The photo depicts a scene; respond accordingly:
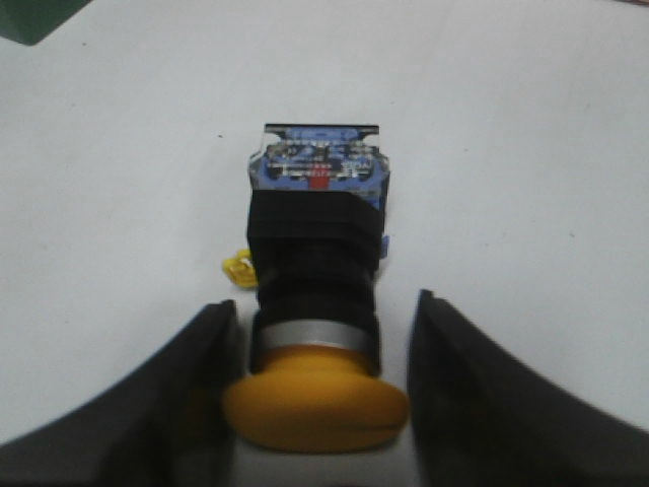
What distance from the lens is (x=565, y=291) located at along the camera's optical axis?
136mm

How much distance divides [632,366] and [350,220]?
0.264ft

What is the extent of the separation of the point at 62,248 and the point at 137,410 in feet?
0.31

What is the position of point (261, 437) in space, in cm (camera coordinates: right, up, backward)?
(-1.3, -4.2, -9.8)

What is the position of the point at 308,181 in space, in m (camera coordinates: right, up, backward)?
(-0.004, 0.010, -0.119)

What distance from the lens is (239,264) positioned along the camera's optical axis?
13.3cm

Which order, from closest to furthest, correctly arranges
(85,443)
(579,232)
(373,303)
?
(85,443), (373,303), (579,232)

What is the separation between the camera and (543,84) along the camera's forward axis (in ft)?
0.60

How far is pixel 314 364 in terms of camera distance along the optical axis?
93mm

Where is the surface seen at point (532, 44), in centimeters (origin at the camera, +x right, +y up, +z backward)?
(8.1, 6.9, -19.5)

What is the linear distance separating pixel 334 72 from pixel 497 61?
0.204ft

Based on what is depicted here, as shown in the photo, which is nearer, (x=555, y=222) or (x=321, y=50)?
(x=555, y=222)

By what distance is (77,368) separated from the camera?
126 millimetres

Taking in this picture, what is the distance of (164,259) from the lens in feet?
0.47

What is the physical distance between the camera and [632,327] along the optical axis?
130 millimetres

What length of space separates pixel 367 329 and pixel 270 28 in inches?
5.91

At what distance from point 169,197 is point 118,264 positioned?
27mm

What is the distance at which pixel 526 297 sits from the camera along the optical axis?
136mm

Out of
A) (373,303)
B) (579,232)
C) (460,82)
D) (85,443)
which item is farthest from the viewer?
(460,82)

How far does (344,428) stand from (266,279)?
3.5cm

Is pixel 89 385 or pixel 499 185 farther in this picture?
pixel 499 185

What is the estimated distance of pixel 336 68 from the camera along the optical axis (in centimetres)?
19.2

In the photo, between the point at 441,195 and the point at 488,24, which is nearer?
the point at 441,195
